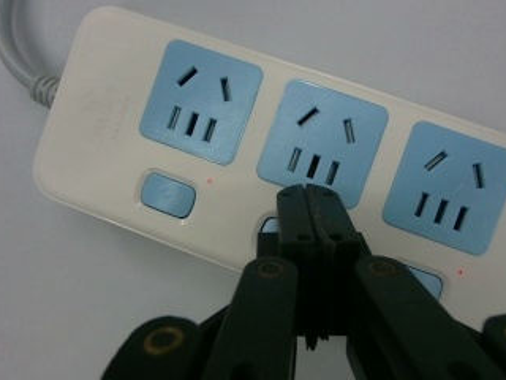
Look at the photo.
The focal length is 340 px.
**In standard image coordinates, where y grows downward, which of the blue button seen at <168, 195> or the power strip has the larger y value?**
the blue button

**Suppose the planner flips the frame vertically. Which side, right or left, holds the blue button seen at <168, 195>?**
left

**If the blue button seen at <168, 195> were slid sideways to the farther side edge of the photo, which edge would it reach, left or right?**
right

**Once the picture is rotated 180 degrees, which would have the larger top-origin y pixel value, the blue button seen at <168, 195> or the power strip?**
the power strip

